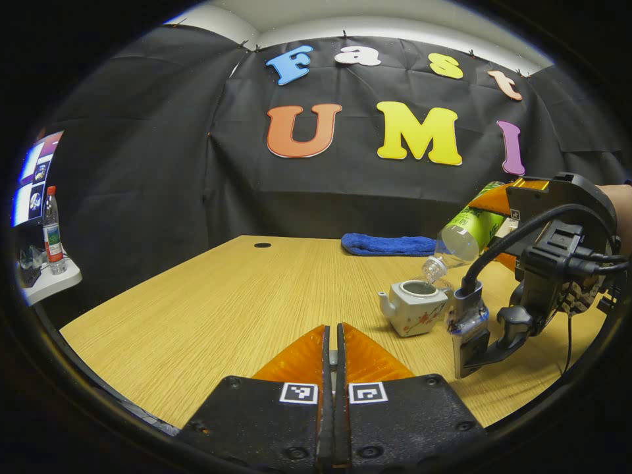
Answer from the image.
- Along the viewing direction, how far away is the blue cloth @ 388,245 (inches)? Reply in plain English.
- The estimated depth of the blue cloth @ 388,245 from the camera is 22 inches.
- Could you work out the distance between the blue cloth @ 388,245 and the teapot @ 415,316 (inches)? Reply in plain English.
- Going straight from the blue cloth @ 388,245 to the teapot @ 415,316 covers 15 inches.
- For this image, determine the depth of the teapot @ 415,316. In inches, please. Reply in plain English.
- The scene depth at the teapot @ 415,316 is 7 inches.
- Need to know the nearer one: the spot at 246,187 or the table @ 226,309. Reply in plain English.
- In the comparison between the spot at 246,187 and the table @ 226,309, the closer to the camera is the table @ 226,309.
- Please report the distance between the lens and the spot at 463,163. In inches, please. Reply in plain English.
- The range from the camera to the spot at 463,163 is 23 inches.
